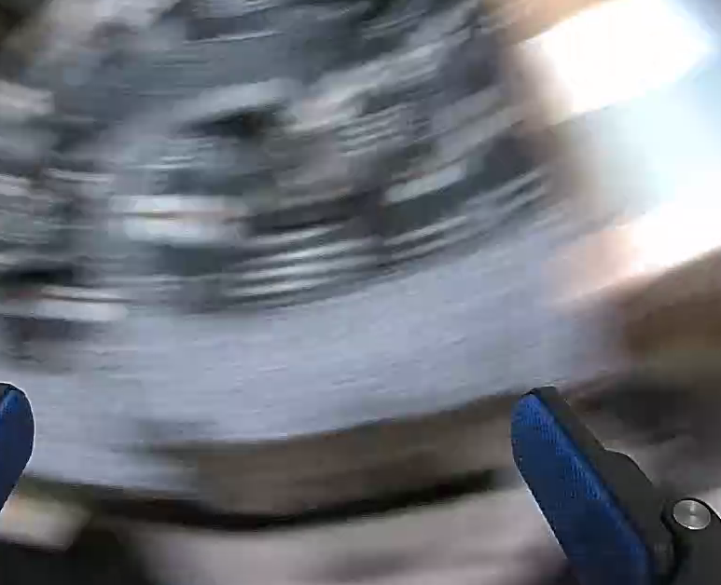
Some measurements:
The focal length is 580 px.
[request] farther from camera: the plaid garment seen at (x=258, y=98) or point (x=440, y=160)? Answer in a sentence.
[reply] The farther one is the plaid garment seen at (x=258, y=98).
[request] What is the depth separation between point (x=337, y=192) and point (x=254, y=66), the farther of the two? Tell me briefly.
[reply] 1.9 inches, approximately.
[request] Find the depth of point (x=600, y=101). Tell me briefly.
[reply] About 9.8 inches from the camera.
